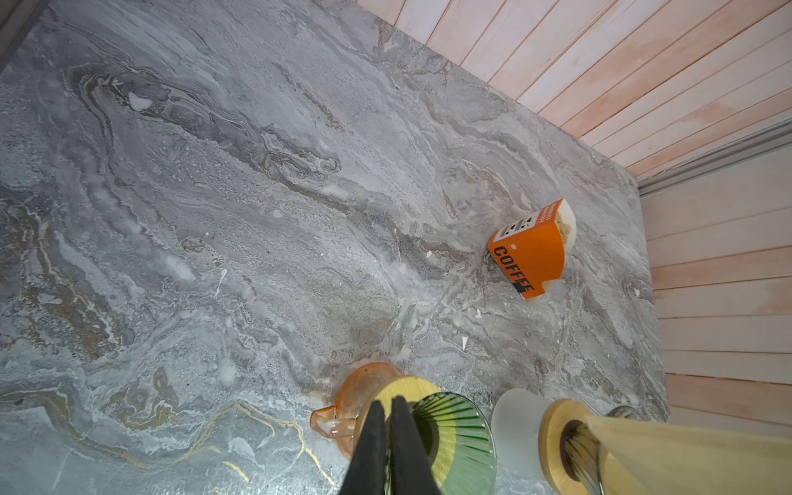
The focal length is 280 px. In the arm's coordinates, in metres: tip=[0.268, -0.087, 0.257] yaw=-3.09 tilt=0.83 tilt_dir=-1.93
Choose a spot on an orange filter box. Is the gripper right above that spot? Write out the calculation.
Orange filter box: pixel (529, 246)
Spot straight below the gripper: (297, 364)
Offset right in the picture ≈ 0.311 m
Offset up in the picture ≈ 0.145 m
Picture right, in the arm's axes = (cos(yaw), sin(yaw)) = (cos(-3.09), sin(-3.09)) = (-0.999, -0.052)
Picture up, in the arm's axes = (-sin(yaw), cos(yaw)) = (0.052, -0.999)
Move = offset right × picture right + offset up × picture up = 0.311 × (-0.999, -0.052) + 0.145 × (0.052, -0.999) = (-0.303, -0.161) m
Goal = tip + move = (0.268, -0.087) + (-0.303, -0.161) = (-0.035, -0.248) m
Length of the move = √((-0.303)² + (-0.161)²) = 0.343 m
Lined up (within 0.02 m)? 0.343 ≥ 0.02, so no
